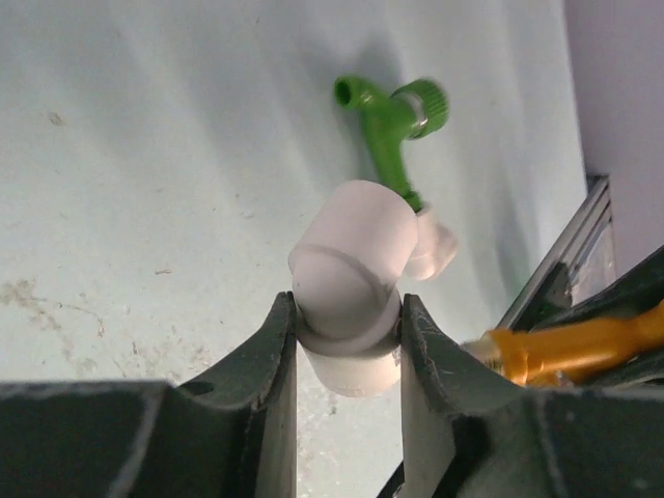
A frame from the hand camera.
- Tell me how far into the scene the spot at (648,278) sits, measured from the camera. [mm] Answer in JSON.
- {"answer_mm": 197}
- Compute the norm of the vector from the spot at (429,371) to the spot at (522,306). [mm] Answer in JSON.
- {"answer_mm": 443}
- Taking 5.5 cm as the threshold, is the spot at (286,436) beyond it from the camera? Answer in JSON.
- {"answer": true}
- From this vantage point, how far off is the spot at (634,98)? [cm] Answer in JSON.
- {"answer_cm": 57.7}
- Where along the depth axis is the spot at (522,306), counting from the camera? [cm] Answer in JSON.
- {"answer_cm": 48.2}
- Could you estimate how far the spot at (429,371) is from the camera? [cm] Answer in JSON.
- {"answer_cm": 8.6}
